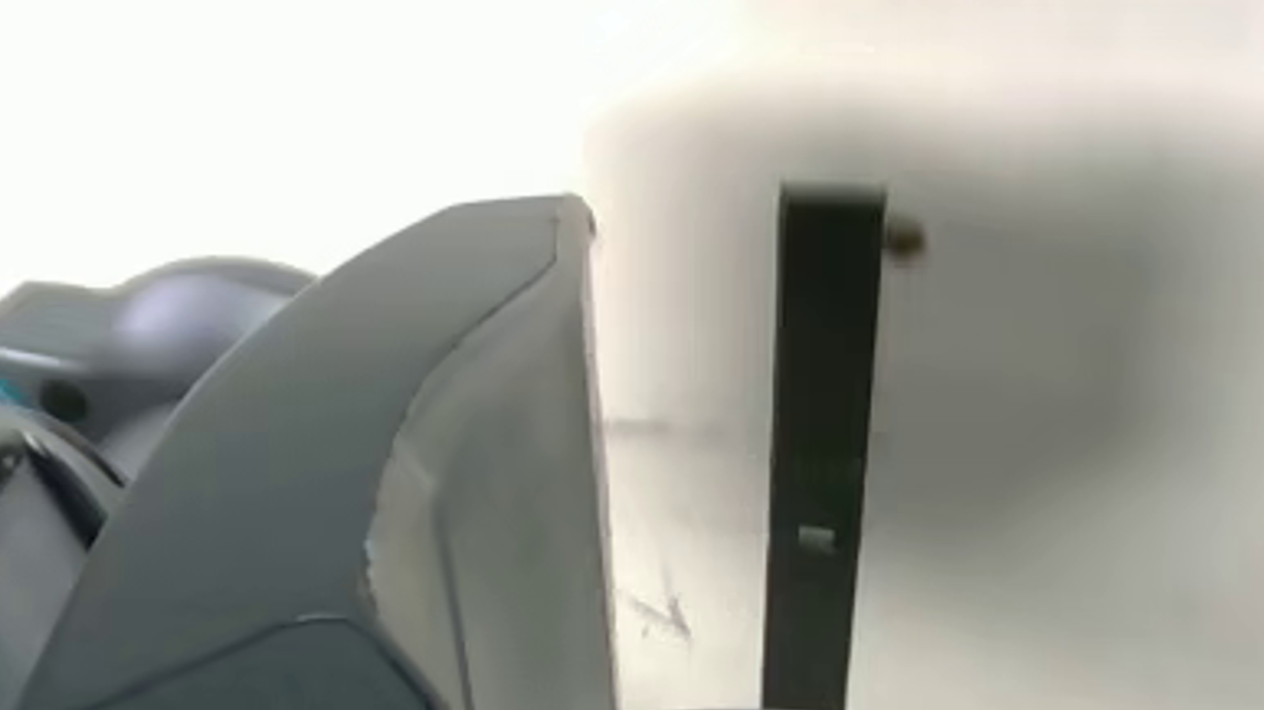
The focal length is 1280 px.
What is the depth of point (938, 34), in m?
0.225
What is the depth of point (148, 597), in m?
0.077
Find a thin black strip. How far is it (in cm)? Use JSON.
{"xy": [826, 227], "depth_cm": 24.6}
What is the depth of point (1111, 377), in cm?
24.9
